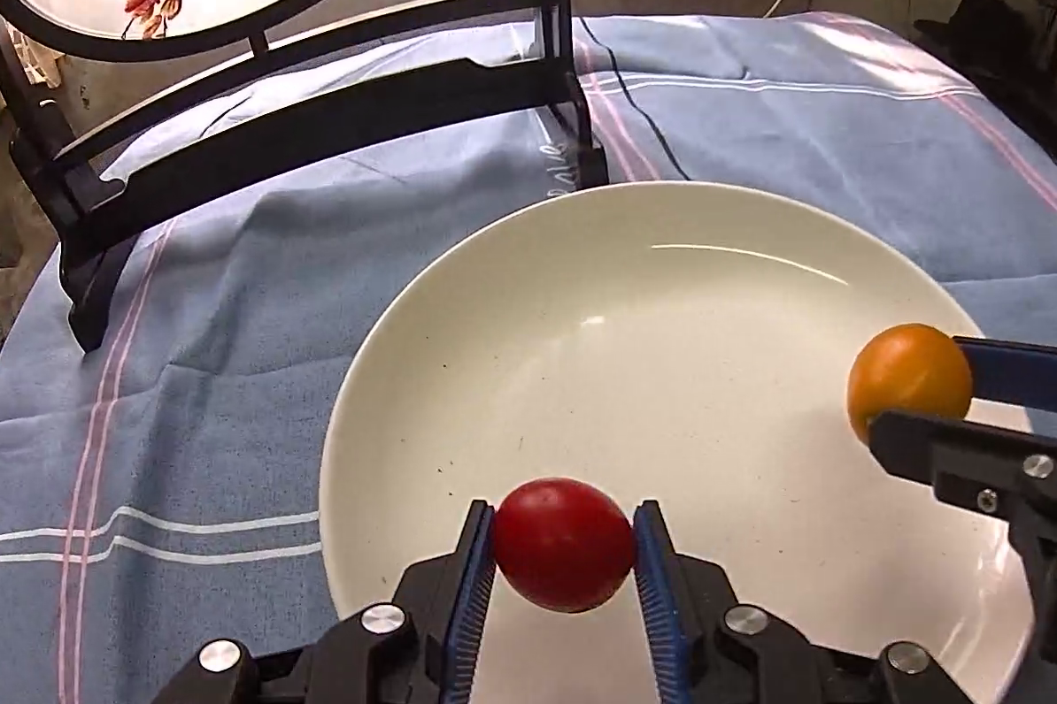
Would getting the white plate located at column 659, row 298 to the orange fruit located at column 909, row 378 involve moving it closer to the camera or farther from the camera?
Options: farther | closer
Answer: closer
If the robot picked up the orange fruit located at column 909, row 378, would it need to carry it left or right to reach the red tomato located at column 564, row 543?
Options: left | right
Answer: left
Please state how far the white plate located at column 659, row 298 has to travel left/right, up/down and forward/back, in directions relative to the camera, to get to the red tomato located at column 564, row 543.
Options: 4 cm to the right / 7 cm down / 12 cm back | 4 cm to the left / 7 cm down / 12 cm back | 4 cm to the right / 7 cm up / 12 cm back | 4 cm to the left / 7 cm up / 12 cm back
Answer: 4 cm to the left / 7 cm down / 12 cm back
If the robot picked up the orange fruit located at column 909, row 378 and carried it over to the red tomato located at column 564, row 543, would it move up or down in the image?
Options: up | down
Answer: down
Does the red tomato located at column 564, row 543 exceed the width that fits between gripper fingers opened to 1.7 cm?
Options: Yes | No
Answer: Yes
